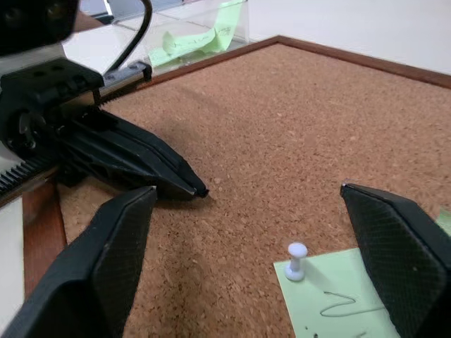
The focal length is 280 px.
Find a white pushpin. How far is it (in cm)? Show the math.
Location: (295, 261)
Endpoints: (293, 280), (298, 242)
Size in the image = √((298 − 293)² + (280 − 242)²) = 38 px
True size ≈ 1.5 cm
Depth = focal length × true size / size in the image = 280 × 1.5 / 38 = 11.1 cm
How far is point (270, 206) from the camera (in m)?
0.134
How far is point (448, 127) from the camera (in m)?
0.166
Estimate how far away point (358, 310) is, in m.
0.093
